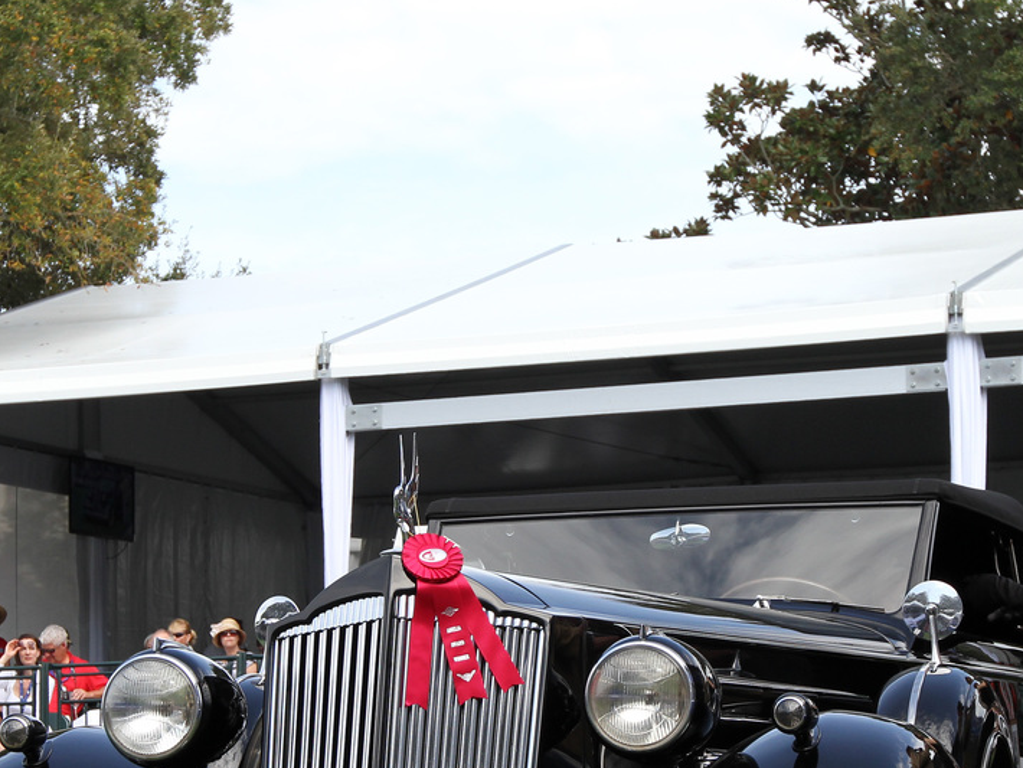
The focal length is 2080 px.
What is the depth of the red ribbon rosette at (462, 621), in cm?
393.6
